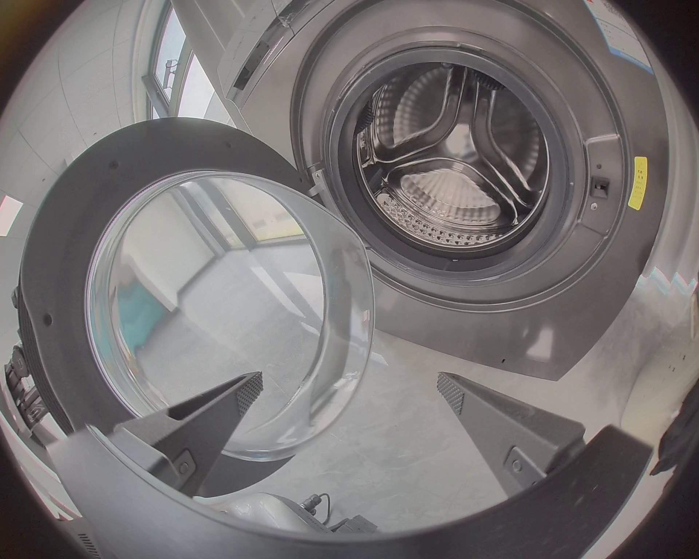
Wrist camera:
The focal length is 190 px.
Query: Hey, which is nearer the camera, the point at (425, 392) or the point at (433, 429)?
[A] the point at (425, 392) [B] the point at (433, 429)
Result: B
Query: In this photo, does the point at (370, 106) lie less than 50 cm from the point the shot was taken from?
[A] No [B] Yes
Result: B
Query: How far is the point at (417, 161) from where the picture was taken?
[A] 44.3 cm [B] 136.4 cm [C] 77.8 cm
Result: A
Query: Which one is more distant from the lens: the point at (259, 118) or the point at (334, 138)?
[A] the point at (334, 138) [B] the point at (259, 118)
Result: B
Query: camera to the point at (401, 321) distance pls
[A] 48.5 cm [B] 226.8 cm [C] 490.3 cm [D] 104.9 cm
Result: A
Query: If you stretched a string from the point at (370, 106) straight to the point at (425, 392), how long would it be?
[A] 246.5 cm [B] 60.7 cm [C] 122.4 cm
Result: B
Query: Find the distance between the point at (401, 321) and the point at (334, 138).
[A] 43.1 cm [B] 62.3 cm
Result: A
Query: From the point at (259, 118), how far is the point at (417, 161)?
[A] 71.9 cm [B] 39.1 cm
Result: B
